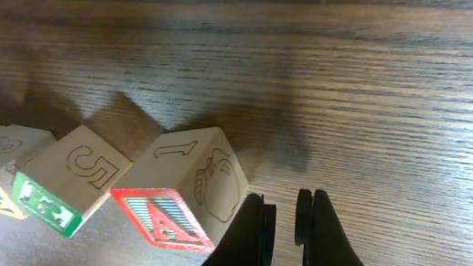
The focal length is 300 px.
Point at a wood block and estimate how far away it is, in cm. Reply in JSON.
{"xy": [10, 144], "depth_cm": 13.8}
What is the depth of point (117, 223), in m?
0.178
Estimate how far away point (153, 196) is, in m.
0.091
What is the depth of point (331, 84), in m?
0.086
